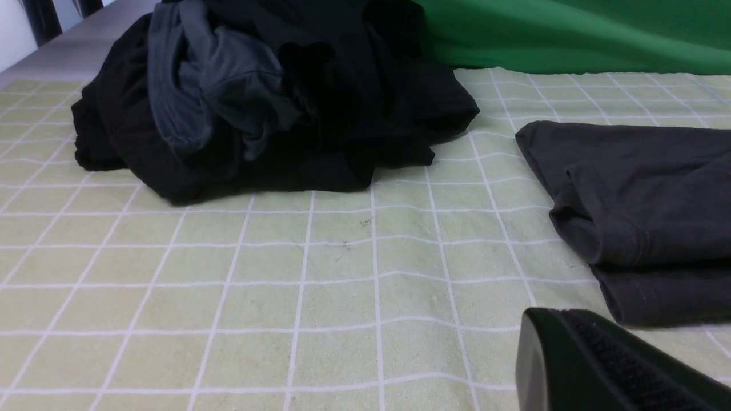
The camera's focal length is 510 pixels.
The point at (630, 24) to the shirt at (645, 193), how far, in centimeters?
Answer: 35.7
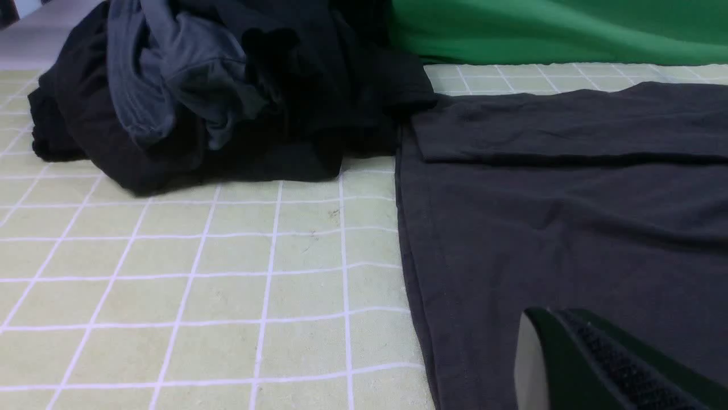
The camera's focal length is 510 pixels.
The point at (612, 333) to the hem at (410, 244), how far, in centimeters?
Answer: 24.3
